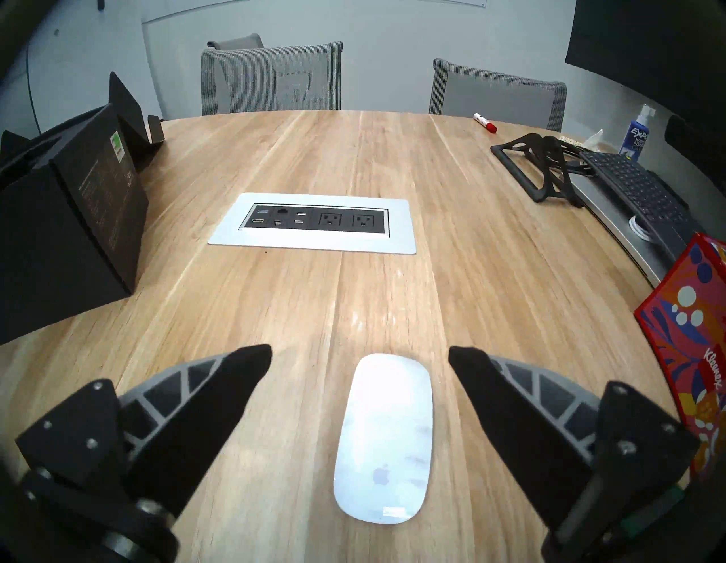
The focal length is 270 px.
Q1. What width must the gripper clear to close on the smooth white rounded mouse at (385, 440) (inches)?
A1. 2.3 inches

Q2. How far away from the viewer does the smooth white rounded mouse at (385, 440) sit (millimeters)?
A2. 162 millimeters

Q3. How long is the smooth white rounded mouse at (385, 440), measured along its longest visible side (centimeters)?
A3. 11.1 centimeters

